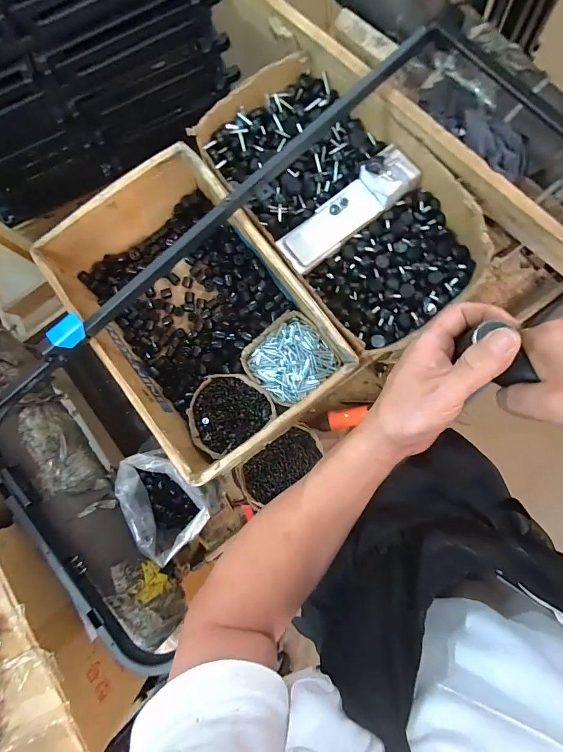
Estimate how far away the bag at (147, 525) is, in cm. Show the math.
Edges: (119, 464), (194, 539)
Actual size ≈ 19.7 cm
Apparent size = √((194 − 119)² + (539 − 464)²) = 106 px
Focal length ≈ 360 px
Distance = focal length × actual size ÷ apparent size = 360 × 19.7 ÷ 106 = 66.9 cm
